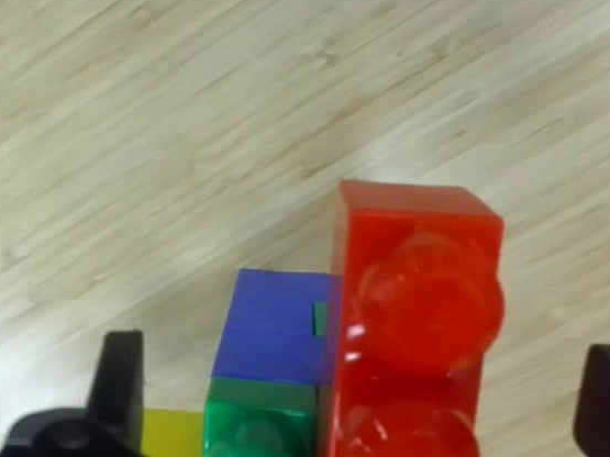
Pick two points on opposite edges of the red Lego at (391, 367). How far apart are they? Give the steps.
Actual size ≈ 3.1 cm
Edges: (334, 363), (480, 375)
Size in the image = √((480 − 334)² + (375 − 363)²) = 146 px
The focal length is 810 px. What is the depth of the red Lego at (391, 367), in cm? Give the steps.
Depth = focal length × actual size ÷ size in the image = 810 × 3.1 ÷ 146 = 17.2 cm
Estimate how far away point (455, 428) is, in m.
0.166
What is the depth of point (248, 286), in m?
0.321
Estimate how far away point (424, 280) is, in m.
0.158
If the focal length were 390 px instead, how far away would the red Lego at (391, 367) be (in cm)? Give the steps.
Depth = focal length × actual size ÷ size in the image = 390 × 3.1 ÷ 146 = 8.3 cm
